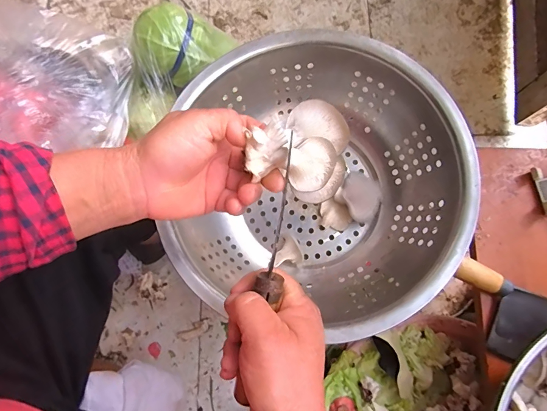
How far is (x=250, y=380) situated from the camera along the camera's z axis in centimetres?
22.6

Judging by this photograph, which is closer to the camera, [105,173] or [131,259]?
[105,173]

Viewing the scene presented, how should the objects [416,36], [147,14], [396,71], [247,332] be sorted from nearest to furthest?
[247,332]
[396,71]
[147,14]
[416,36]

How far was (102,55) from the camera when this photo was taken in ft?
1.761

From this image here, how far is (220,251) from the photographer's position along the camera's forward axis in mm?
460

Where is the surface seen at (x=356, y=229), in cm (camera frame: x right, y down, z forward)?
(11.8, 3.4, 49.2)

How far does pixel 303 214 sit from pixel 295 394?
0.977 feet

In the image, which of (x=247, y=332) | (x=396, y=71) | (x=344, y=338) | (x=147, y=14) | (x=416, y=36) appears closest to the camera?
(x=247, y=332)

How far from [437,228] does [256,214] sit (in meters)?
0.238

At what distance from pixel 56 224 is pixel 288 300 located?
17.5 centimetres

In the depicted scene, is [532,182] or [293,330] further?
[532,182]

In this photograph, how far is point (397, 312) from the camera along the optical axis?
35.8 centimetres

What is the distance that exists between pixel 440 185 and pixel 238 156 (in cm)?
26.6

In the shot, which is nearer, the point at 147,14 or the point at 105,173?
the point at 105,173

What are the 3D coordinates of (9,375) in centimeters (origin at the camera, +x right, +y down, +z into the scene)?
(-24.1, 15.5, 31.8)

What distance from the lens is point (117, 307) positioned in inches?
27.22

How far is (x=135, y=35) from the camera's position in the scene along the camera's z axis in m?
0.608

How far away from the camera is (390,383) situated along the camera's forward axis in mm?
513

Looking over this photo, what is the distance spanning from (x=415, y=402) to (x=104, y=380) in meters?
0.446

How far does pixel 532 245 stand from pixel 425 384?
0.816 ft

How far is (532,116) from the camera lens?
0.705 m

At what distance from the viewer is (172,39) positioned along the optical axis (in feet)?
1.967

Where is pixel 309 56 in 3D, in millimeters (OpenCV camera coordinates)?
(46, -193, 451)
